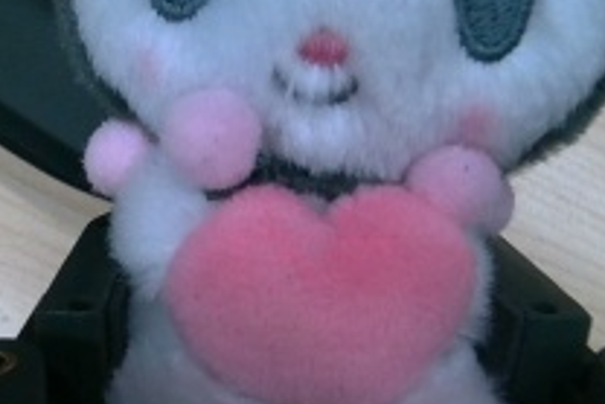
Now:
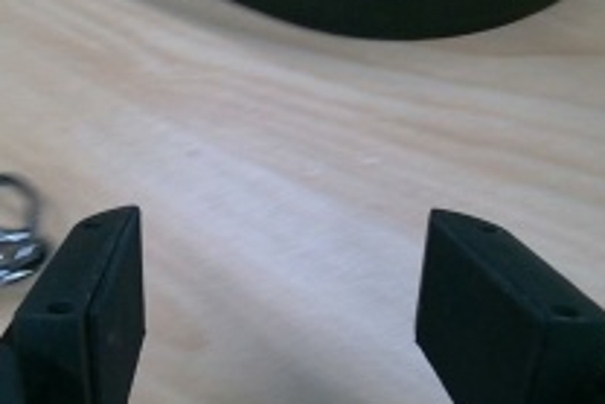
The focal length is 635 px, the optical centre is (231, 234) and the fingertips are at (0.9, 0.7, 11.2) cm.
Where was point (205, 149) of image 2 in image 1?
[13, 316]
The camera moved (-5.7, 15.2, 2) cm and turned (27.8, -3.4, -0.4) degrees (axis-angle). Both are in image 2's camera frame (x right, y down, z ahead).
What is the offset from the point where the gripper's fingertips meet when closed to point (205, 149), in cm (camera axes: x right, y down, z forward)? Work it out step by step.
In image 1: (13, 316)
Lens distortion: small
Without the rotation = (13, 316) rotated by (-27.8, 3.4, 0.4) degrees = (12, 673)
Shift in y = 673 - 149 = 524 px
Pixels from centre = 673 - 234 = 439 px
Depth = (focal length * move down - pixels from centre * move ahead) / shift = (635 * 15.2 - 439 * 2) / 524 = (9652 - 878) / 524 = 8774 / 524 = 16.7 cm
Right of the camera = (x - centre x) * depth / focal length = (205 - 231) * 16.7 / 635 = -0.7 cm
Down from the camera = (y - centre y) * depth / focal length = (149 - 234) * 16.7 / 635 = -2.2 cm
Offset = (right, down, depth) - fingertips = (-0.7, -2.2, 16.7) - (0.9, 0.7, 11.2) = (-1.6, -2.9, 5.5) cm
Between the fingers? no
